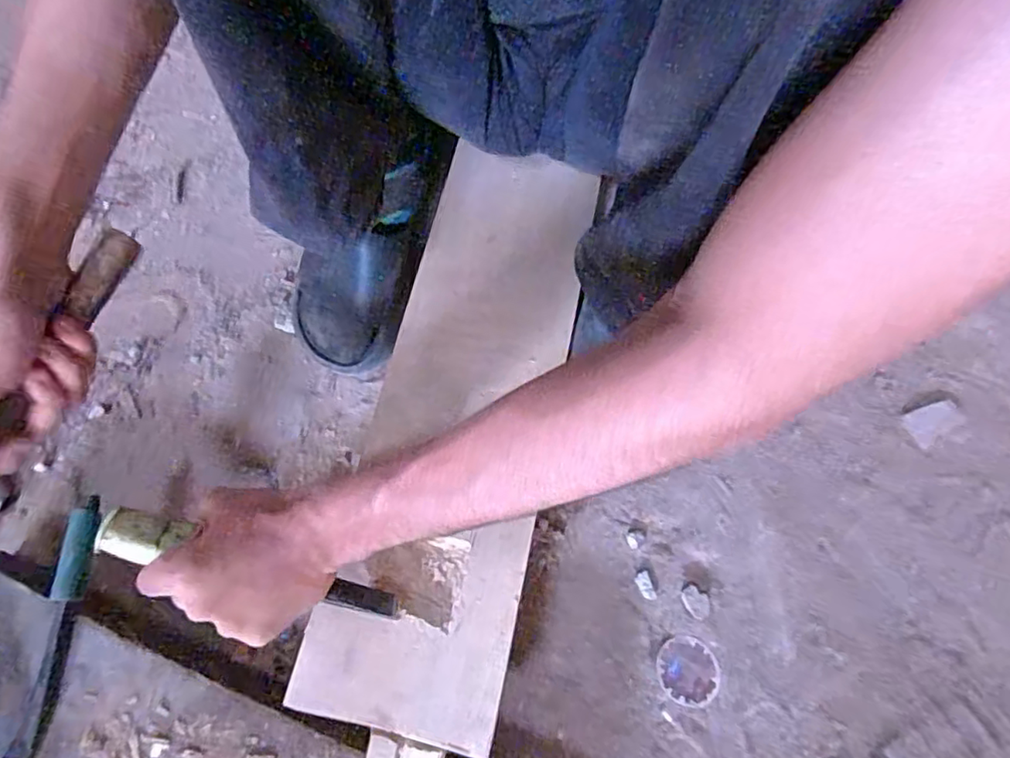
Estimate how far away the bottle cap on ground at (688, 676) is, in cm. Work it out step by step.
Edge pixels: (688, 635), (688, 709)
True size: about 6.4 cm
Size in the image = 709 - 635 = 74 px
Focal length: about 610 px
Depth = focal length * true size / size in the image = 610 * 6.4 / 74 = 52.8 cm
